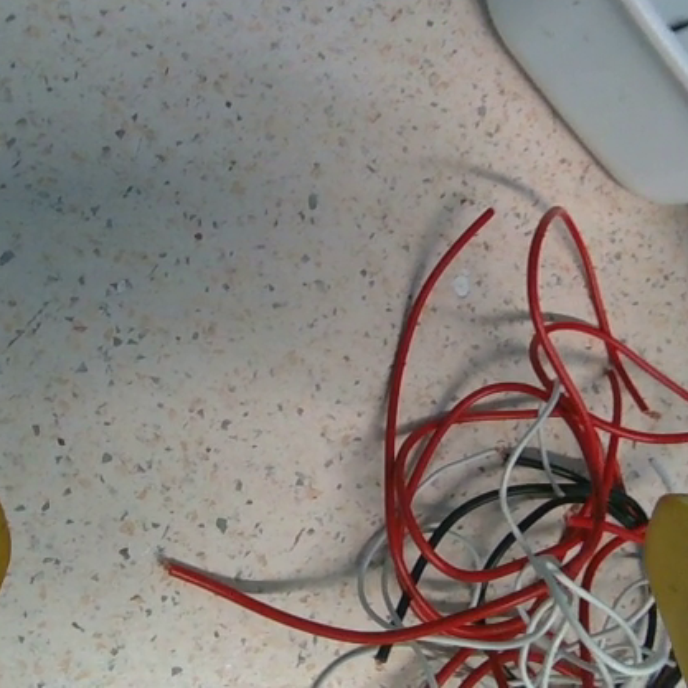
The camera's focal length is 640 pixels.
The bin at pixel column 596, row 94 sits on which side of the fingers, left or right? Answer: right
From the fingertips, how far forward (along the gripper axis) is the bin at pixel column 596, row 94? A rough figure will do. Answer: 7 in
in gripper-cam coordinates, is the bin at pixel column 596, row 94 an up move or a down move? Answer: up
